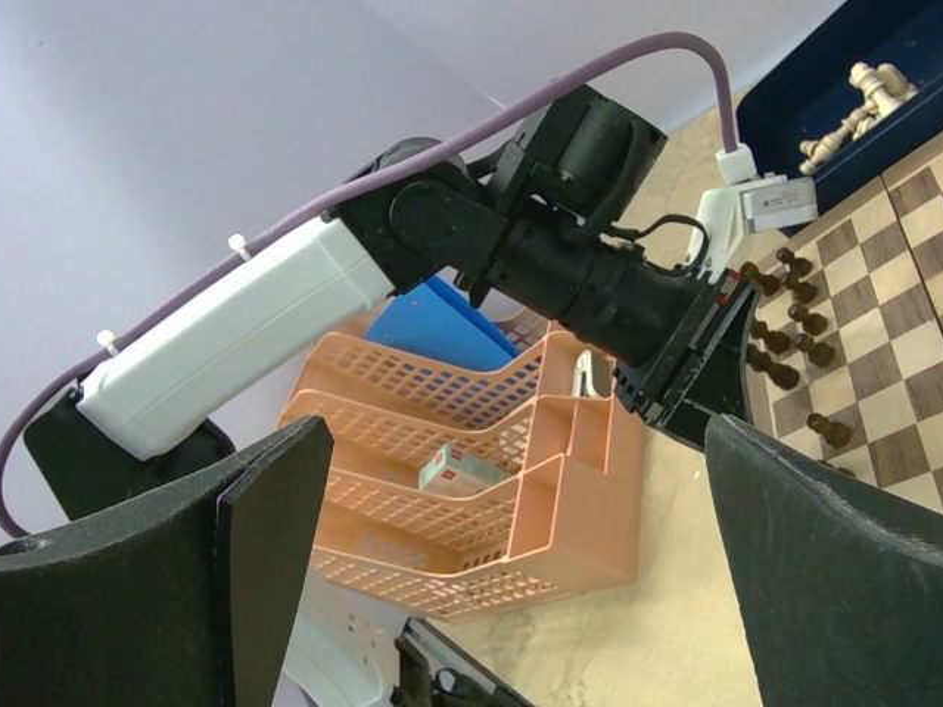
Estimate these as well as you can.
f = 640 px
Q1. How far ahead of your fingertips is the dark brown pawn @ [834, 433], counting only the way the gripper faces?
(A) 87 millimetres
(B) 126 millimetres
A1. B

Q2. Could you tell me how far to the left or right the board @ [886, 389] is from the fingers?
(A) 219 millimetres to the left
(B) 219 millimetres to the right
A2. B

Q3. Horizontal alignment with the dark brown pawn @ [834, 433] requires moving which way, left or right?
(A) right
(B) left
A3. A

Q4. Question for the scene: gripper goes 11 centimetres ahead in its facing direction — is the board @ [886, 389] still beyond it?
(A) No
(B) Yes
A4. B

